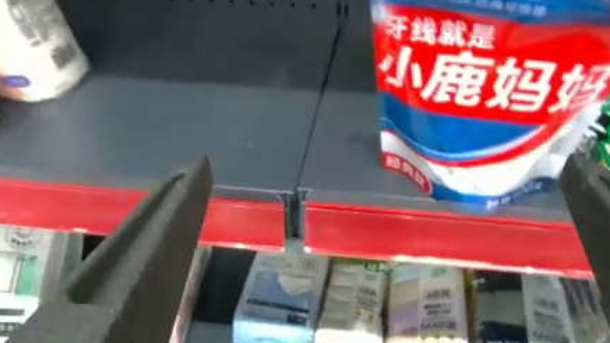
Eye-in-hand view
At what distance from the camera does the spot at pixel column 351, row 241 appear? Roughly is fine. 33 cm
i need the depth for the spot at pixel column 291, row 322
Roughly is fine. 66 cm
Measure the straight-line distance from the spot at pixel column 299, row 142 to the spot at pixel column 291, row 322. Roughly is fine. 36 cm
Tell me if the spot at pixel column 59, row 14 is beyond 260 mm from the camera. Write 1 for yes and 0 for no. 1
